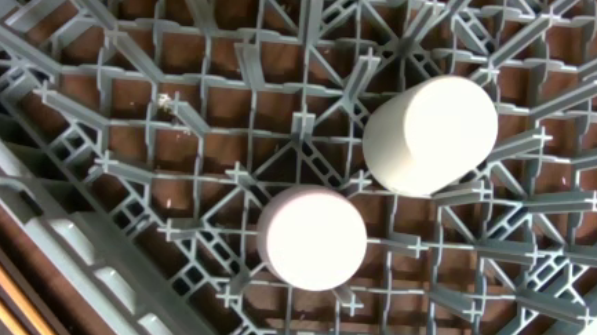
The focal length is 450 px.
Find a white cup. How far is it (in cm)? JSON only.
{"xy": [430, 130], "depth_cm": 25.8}
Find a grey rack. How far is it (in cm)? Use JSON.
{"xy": [468, 32], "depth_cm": 34.4}
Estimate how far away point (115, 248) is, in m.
0.306
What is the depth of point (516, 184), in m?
0.352
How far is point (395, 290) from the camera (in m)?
0.354
